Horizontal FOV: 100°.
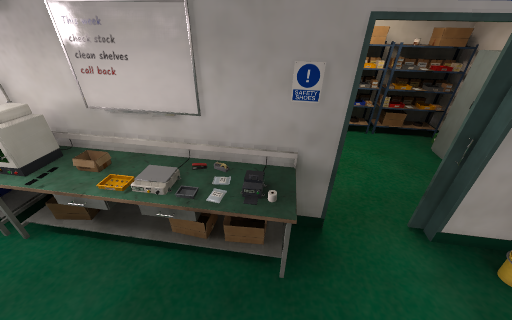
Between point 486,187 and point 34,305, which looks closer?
point 34,305

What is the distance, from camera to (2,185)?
1.89 m

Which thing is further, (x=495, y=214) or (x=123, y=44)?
(x=495, y=214)

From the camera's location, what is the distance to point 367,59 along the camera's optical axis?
14.763ft

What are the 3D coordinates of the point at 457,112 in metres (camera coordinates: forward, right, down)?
(3.752, 3.475, -0.819)

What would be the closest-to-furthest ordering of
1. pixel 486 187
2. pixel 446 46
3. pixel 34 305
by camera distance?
pixel 34 305
pixel 486 187
pixel 446 46

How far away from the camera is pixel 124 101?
2102 millimetres

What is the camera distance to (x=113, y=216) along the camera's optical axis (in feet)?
7.95

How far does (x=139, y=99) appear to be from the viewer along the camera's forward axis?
2.07 m

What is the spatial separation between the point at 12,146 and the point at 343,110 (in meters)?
2.86

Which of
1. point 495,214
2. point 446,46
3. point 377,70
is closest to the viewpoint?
point 495,214

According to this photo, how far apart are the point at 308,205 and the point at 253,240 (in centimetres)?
74.9

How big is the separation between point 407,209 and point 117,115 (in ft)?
12.02

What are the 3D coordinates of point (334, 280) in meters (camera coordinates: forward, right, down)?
(2.058, 0.742, 1.140)

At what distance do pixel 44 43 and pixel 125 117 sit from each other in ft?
2.84

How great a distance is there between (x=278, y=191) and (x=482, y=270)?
224.7cm

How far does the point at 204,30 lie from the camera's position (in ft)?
5.57

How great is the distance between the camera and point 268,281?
2.04 metres

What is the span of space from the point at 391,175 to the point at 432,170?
814 millimetres

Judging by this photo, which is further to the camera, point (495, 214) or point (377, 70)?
point (377, 70)

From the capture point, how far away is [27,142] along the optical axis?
1.98m

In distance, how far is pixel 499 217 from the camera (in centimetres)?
217.9

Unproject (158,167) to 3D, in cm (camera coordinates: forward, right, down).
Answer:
(199.1, -89.2, 6.9)
